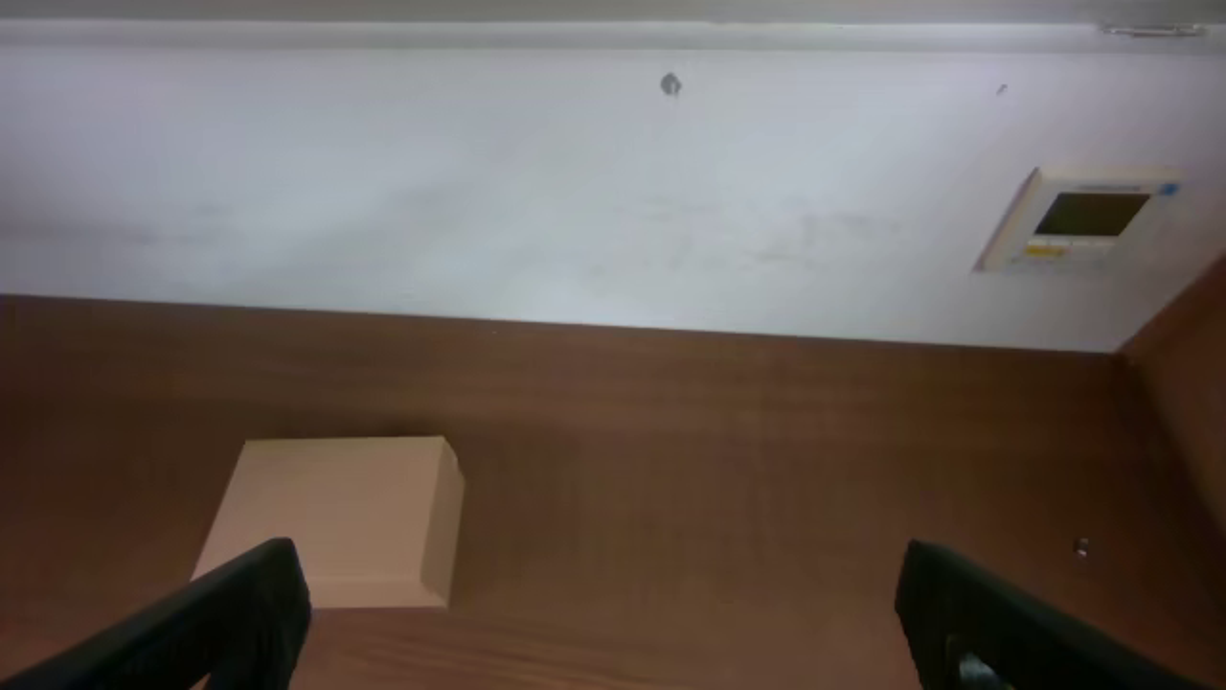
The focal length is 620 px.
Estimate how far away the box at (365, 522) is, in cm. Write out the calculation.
Real size ≈ 21.3 cm
Endpoints: (215, 522), (458, 522)
Size in pixels = 458 - 215 = 243 px
Distance = focal length * real size / size in pixels = 620 * 21.3 / 243 = 54.3 cm
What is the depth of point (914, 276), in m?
0.69
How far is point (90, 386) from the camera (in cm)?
77.5
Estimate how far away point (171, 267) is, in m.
0.81
